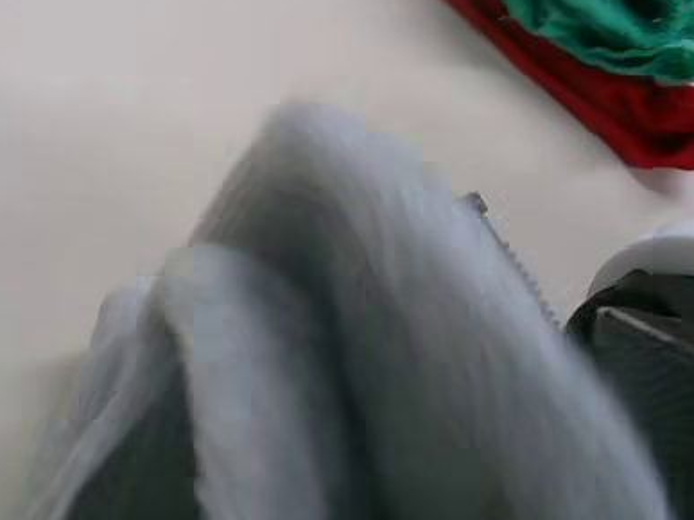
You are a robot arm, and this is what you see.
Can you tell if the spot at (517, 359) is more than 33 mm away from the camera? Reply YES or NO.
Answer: YES
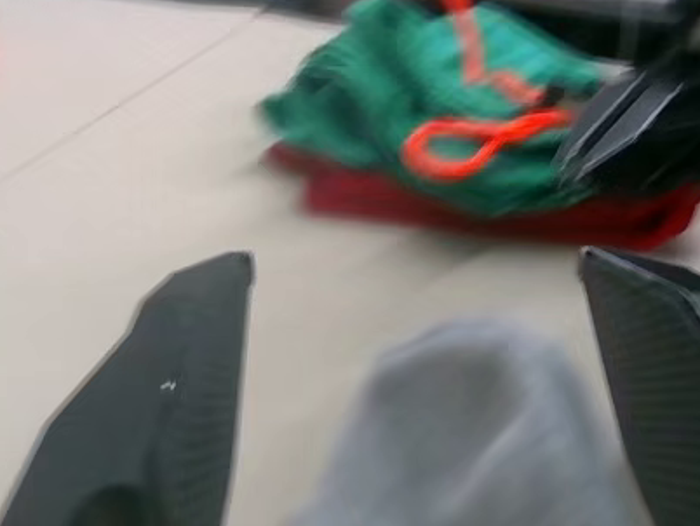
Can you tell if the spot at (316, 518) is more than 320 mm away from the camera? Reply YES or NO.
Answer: NO
